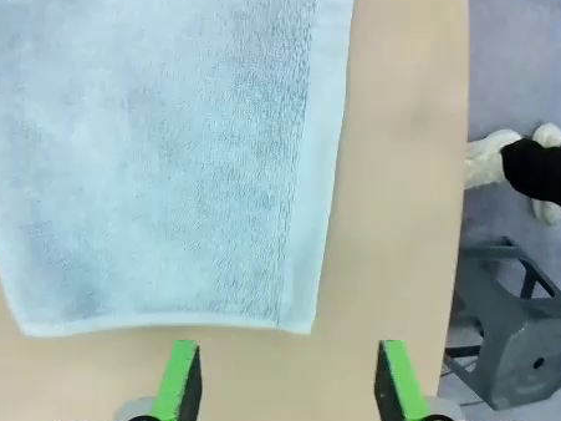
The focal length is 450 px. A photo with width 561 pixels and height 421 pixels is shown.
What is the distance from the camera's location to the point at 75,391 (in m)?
0.25

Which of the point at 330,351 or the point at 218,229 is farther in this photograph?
the point at 330,351

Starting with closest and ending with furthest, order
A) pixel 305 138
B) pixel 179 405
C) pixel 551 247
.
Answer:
pixel 179 405 < pixel 305 138 < pixel 551 247

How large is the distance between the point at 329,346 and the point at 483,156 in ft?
3.43

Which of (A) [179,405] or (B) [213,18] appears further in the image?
(B) [213,18]

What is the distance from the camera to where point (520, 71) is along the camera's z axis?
113.9 centimetres

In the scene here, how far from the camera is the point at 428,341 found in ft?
0.89

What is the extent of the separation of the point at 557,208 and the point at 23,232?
147.7 centimetres

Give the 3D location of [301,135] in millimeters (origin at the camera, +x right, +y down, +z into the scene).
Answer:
(10, -37, 217)

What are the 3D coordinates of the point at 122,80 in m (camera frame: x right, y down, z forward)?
(-0.073, -0.062, 0.197)

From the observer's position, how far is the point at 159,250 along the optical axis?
0.23 m

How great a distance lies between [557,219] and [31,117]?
148.8cm

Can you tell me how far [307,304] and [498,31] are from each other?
1.18 m

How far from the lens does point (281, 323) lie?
24.9 centimetres

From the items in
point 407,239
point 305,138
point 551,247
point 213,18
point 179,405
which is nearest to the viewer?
point 179,405

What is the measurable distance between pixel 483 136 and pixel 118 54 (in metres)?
1.19

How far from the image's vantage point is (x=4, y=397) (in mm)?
241

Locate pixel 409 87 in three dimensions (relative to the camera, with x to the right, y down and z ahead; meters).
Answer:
(0.065, -0.063, 0.218)

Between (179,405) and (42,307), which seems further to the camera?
(42,307)

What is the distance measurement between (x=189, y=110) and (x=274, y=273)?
0.10 meters

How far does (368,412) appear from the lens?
282mm

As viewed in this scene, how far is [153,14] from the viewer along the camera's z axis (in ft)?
0.62

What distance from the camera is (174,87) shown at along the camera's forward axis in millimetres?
202
